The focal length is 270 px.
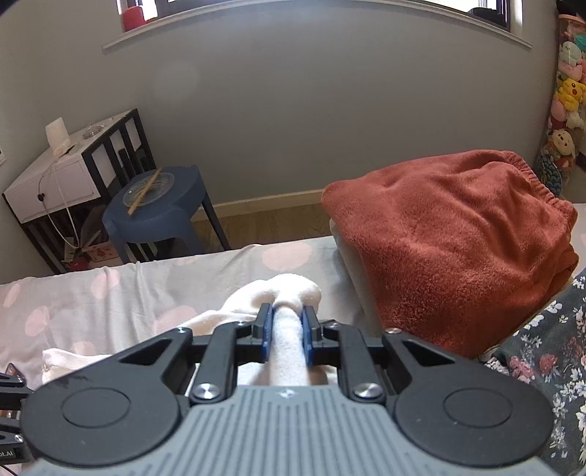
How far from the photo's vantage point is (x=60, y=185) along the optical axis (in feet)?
2.038

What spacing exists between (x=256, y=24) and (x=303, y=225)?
884 millimetres

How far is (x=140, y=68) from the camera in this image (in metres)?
0.778

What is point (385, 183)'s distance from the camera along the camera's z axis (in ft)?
1.015

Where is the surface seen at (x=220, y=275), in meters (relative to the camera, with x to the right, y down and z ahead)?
(-0.100, 0.043, 0.392)

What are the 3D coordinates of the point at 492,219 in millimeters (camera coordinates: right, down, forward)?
(189, -24, 201)

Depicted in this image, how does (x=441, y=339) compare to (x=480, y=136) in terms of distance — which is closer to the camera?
(x=441, y=339)

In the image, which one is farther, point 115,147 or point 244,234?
point 244,234

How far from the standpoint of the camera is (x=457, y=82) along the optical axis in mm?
889

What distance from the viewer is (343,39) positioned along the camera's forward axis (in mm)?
800

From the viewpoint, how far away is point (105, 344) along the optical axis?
0.312 metres

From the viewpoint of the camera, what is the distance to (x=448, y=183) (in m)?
0.247

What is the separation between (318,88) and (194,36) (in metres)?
0.526

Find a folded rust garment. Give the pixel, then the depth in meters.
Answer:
(451, 238), 0.204 meters

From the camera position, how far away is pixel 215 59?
81.9 cm

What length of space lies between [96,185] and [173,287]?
1.789 feet

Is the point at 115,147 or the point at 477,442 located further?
the point at 115,147

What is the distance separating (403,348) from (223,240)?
94.1 cm
